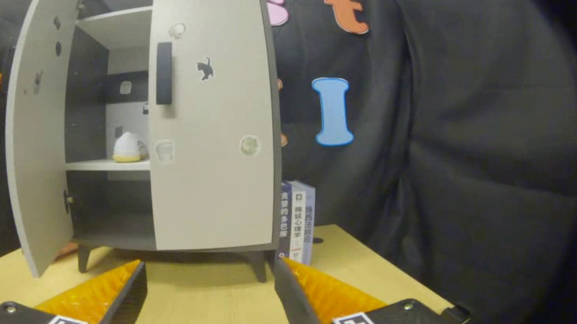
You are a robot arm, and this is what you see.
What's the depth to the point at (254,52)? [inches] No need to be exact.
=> around 20 in
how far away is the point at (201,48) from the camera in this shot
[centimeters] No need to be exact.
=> around 46 cm
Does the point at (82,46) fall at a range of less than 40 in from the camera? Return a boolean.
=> true
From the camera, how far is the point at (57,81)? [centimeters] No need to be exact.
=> around 35 cm
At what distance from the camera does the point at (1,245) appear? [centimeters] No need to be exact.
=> around 52 cm
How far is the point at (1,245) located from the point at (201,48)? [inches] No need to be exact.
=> around 52 in
